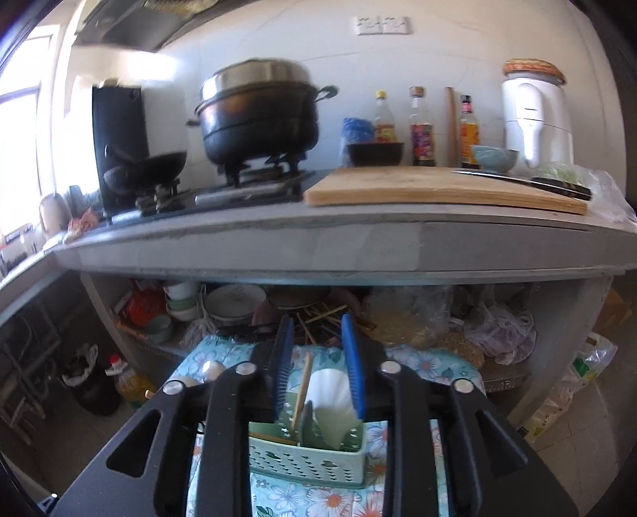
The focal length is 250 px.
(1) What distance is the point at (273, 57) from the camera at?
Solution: approximately 624 millimetres
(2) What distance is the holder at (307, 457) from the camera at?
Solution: approximately 177 millimetres
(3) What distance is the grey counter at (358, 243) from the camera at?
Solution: approximately 261 millimetres
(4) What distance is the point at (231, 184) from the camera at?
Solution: approximately 482 millimetres
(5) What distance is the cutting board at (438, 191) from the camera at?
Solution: approximately 247 millimetres
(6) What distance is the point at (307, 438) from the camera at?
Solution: approximately 178 millimetres
